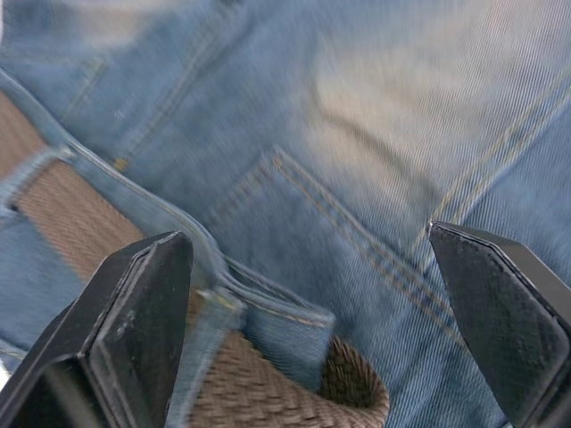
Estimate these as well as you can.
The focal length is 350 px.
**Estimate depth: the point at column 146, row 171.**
0.178 metres

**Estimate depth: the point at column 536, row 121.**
0.137 metres

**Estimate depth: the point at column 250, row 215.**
0.158 metres

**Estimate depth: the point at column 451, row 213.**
0.135 metres

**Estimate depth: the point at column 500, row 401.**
0.072 metres

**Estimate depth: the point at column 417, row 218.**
0.140 metres

